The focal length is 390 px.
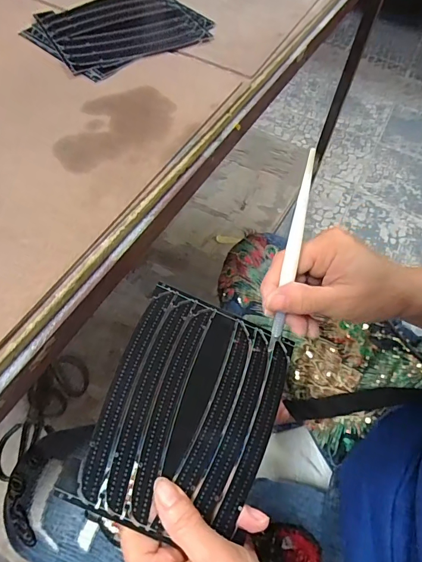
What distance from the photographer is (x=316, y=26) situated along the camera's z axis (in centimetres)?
47.5

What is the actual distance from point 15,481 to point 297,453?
0.331 metres

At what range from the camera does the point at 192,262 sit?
0.881 meters

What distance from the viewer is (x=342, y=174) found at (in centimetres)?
137.5

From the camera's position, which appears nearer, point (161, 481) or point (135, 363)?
point (161, 481)

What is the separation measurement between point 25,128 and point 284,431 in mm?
466

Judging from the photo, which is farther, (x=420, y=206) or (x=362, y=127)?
(x=362, y=127)

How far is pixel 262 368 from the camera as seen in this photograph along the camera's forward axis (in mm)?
302

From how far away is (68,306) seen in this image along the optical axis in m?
0.269

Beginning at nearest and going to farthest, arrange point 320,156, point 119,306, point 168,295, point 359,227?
point 168,295
point 119,306
point 320,156
point 359,227

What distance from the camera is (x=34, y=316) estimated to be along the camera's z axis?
0.251 m

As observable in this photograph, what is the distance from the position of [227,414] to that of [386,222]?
3.887 ft

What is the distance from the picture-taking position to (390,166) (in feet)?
4.574

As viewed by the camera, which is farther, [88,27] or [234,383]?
[88,27]

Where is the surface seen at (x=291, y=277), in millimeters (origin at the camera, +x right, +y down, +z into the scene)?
(57, -2, 279)

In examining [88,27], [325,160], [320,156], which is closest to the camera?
[88,27]

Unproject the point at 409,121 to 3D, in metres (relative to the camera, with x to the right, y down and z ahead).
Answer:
(0.754, -0.609, 1.496)

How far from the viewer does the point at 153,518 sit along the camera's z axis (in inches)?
9.47

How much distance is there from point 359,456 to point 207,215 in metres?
0.691

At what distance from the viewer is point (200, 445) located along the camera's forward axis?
0.267 meters

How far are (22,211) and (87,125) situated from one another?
0.105 meters

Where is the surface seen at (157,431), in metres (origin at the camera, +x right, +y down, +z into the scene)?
(-0.036, 0.101, 0.264)

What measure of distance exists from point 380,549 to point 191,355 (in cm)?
20.2
